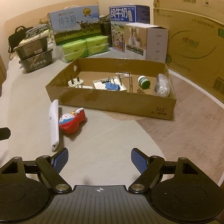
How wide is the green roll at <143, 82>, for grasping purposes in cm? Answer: About 4.7 cm.
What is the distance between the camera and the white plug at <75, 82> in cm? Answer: About 40.4 cm.
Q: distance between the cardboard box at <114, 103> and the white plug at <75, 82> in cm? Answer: About 17.3 cm.
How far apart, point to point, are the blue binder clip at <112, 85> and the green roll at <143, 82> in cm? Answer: About 9.7 cm.
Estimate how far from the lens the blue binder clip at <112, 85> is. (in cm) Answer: About 37.2 cm.
